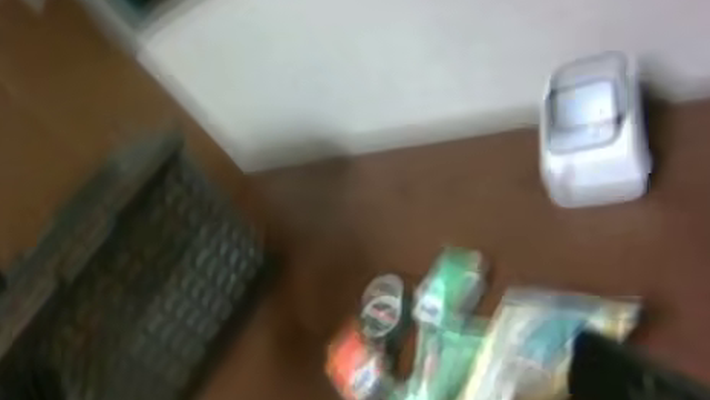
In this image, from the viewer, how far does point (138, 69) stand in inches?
35.39

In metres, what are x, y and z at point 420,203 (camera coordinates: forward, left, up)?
(0.691, -0.086, -0.004)

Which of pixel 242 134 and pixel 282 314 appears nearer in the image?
pixel 282 314

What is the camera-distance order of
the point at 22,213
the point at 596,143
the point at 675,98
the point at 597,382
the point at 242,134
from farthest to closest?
the point at 242,134 > the point at 22,213 > the point at 675,98 > the point at 596,143 > the point at 597,382

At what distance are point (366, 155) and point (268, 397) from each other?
418mm

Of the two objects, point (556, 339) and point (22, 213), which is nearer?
point (556, 339)

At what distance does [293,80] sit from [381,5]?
0.232 meters

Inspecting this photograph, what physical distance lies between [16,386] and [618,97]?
0.548 m

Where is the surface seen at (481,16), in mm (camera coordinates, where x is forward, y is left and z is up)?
(604, -147, 216)

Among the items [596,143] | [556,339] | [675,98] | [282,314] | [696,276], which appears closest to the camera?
[556,339]

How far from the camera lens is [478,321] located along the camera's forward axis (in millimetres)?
520

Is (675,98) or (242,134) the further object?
(242,134)

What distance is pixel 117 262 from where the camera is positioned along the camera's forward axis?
578 millimetres

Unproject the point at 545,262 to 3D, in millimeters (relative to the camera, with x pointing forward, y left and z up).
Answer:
(523, -190, -64)

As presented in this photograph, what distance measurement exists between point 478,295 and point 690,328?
0.182 m

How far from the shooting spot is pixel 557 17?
1.862 ft

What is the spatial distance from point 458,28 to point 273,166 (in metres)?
0.517

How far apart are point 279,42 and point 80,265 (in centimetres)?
44.2

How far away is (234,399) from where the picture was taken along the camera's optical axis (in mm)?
642

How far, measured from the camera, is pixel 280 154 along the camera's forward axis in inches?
39.81

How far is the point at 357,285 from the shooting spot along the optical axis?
2.142 feet

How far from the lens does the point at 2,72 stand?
29.08 inches

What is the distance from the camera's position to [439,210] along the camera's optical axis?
65.8 centimetres
